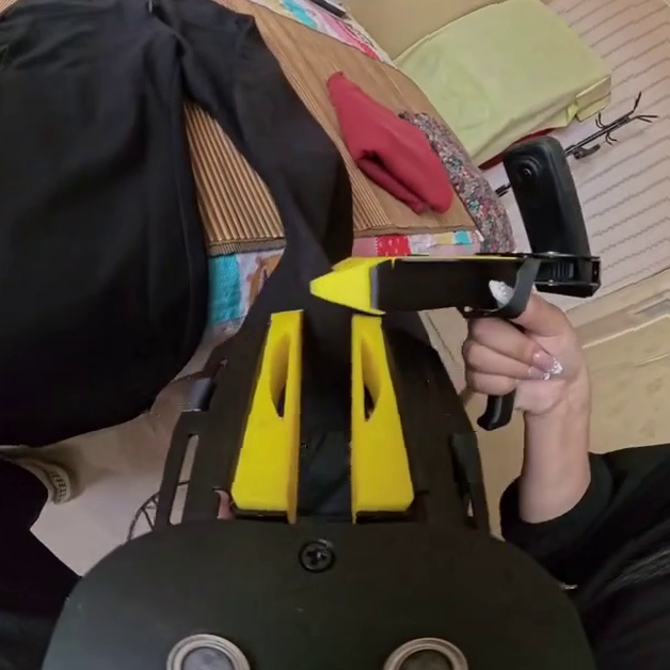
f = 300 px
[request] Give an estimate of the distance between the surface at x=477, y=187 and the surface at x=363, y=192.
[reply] 50.9cm
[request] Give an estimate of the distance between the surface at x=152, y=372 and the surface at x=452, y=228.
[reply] 61.4cm
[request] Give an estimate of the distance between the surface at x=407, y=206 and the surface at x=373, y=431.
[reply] 47.4cm
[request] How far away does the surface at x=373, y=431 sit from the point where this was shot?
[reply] 7.8cm
